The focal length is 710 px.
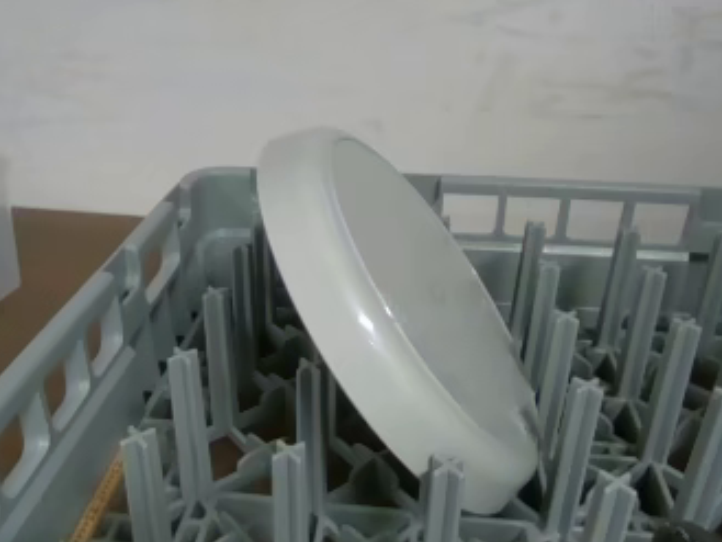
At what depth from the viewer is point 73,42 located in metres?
0.595

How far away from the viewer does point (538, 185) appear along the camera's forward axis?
460 mm

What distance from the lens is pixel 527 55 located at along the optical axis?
55.3 cm

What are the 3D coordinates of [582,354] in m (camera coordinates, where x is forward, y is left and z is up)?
(0.446, -0.135, -0.052)

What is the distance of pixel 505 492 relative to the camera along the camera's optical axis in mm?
269

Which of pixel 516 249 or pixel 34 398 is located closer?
pixel 34 398

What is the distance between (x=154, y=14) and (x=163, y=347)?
0.315 meters

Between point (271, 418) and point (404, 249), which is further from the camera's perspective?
point (271, 418)

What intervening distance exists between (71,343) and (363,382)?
0.442ft

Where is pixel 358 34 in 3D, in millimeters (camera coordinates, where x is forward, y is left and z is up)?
(562, 3, 184)

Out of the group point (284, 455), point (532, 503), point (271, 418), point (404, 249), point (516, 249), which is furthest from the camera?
point (516, 249)

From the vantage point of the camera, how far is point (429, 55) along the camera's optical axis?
563mm

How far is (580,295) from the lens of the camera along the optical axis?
0.476 metres

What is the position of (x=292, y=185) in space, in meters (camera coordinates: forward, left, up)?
(0.253, 0.025, 0.030)

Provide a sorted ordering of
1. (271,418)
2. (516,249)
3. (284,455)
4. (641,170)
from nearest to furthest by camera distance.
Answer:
(284,455), (271,418), (516,249), (641,170)

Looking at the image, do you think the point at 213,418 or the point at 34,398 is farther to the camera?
the point at 213,418

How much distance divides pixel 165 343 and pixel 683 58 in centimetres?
42.2

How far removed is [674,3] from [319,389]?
16.33 inches

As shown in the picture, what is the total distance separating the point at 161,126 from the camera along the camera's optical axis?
0.617 meters

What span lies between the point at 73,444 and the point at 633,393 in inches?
11.50

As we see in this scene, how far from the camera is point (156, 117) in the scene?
2.014ft

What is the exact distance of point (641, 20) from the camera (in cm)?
53.2
